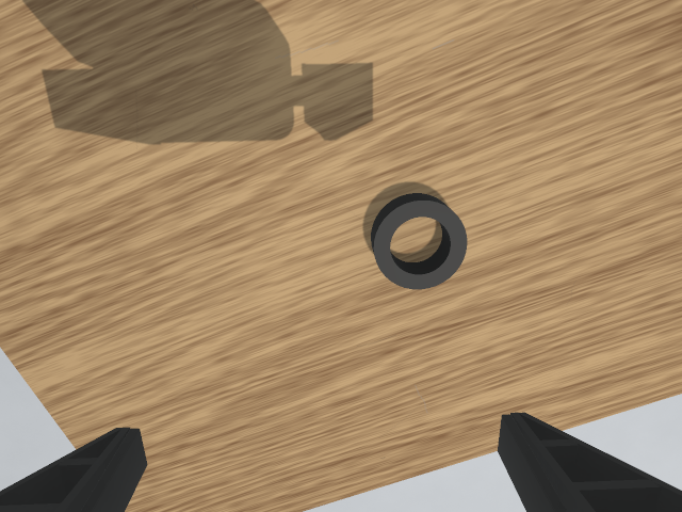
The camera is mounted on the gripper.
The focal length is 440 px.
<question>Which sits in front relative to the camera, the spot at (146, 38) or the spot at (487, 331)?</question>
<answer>The spot at (146, 38).</answer>
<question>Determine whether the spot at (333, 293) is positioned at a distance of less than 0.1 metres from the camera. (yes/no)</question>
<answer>No.</answer>
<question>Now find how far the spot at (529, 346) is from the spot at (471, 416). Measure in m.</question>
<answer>0.061 metres.</answer>
